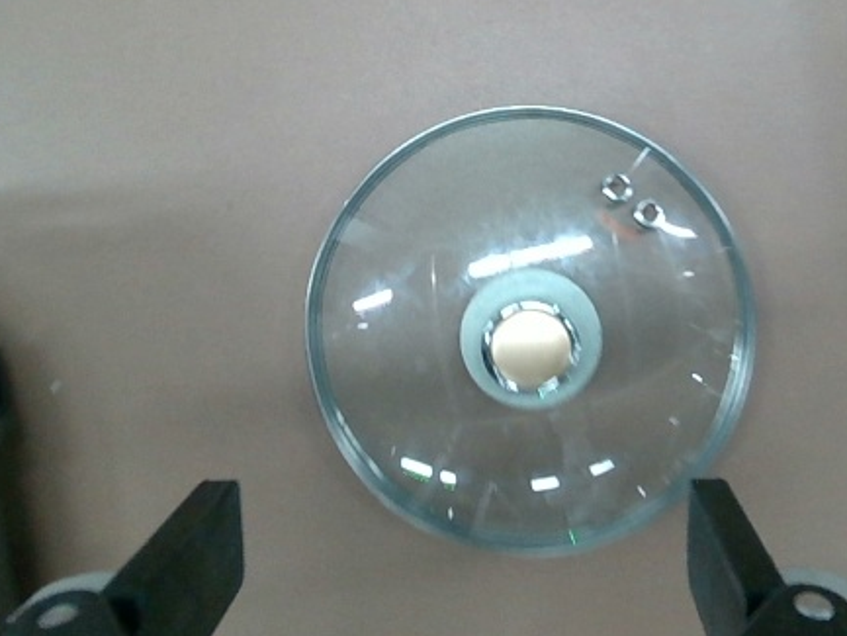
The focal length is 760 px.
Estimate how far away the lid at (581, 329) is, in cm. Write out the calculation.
Real size ≈ 24.0 cm
Endpoints: (308, 329), (752, 329)
Apparent size = 752 - 308 = 444 px
Depth = focal length · real size / apparent size = 760 · 24.0 / 444 = 41.1 cm
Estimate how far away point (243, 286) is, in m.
0.412
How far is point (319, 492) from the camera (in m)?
0.413
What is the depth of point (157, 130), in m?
0.412
